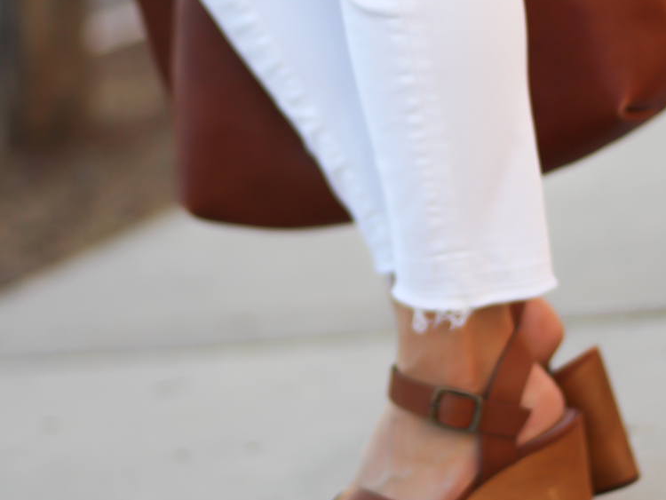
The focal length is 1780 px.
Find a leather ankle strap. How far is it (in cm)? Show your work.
Position in the image: (476, 407)
Opposite edges: (389, 399), (529, 410)
Size in the image = sqrt((529 - 389)^2 + (410 - 399)^2) = 140 px
True size: about 9.6 cm
Distance from the camera = focal length * true size / size in the image = 1780 * 9.6 / 140 = 122.1 cm
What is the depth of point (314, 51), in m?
1.260
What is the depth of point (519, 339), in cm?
123.0
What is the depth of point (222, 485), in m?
1.446
